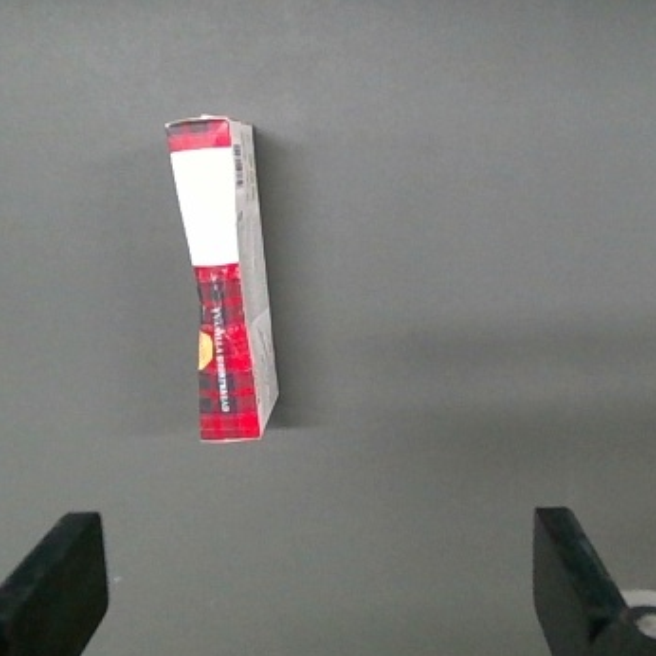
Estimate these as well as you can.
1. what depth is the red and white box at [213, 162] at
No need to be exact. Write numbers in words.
Four hundred forty millimetres.
